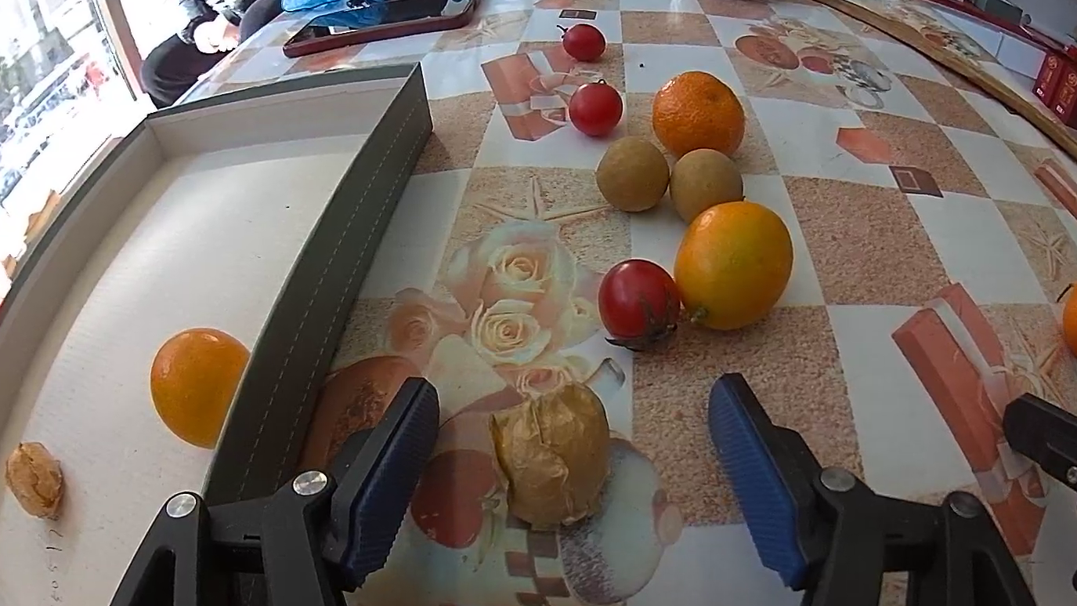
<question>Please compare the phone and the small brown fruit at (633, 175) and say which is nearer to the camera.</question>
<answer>the small brown fruit</answer>
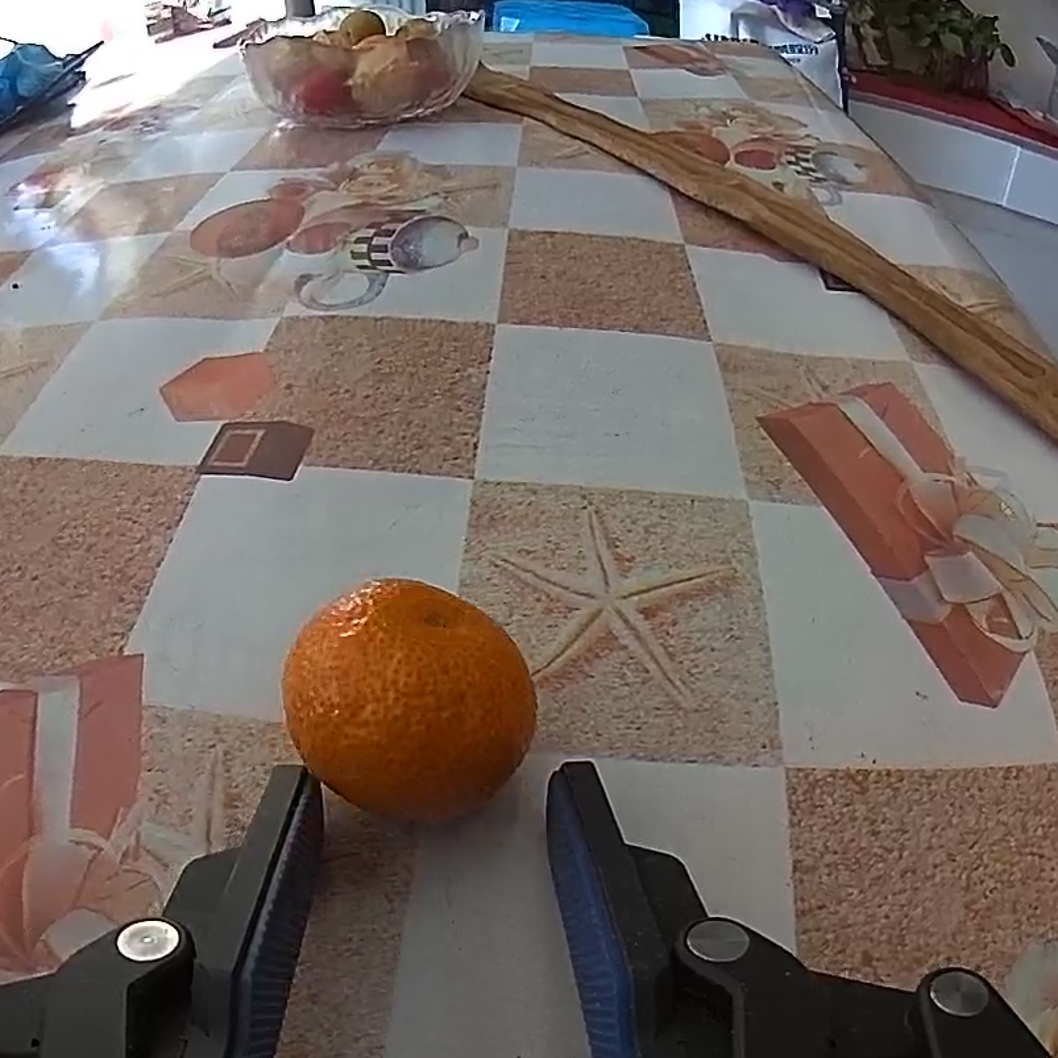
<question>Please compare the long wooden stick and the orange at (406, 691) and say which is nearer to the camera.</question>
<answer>the orange</answer>
